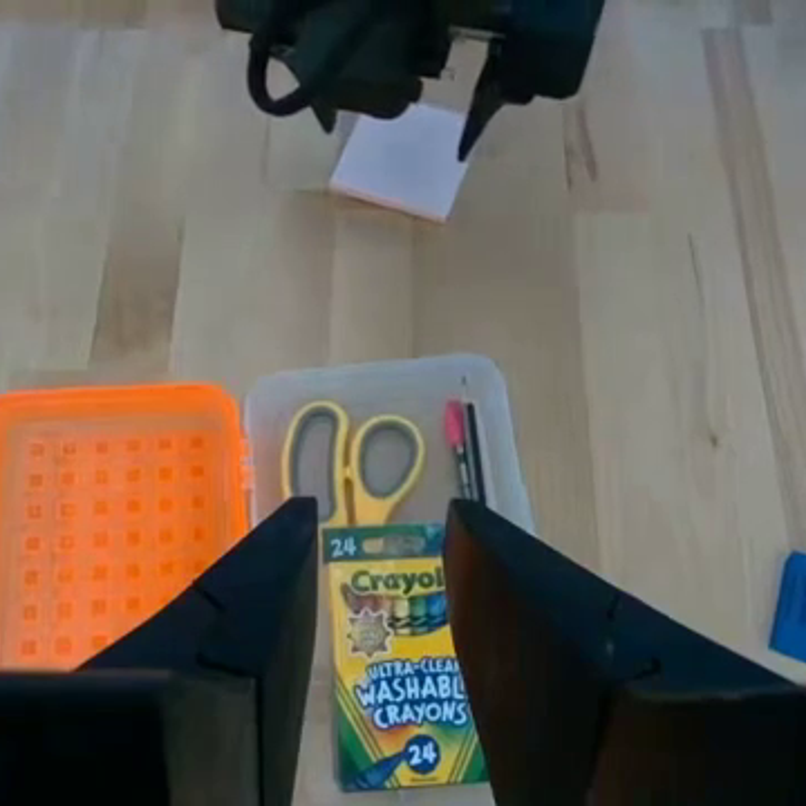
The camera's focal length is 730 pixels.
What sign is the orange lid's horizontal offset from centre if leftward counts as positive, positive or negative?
positive
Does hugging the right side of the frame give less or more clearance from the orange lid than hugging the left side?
more
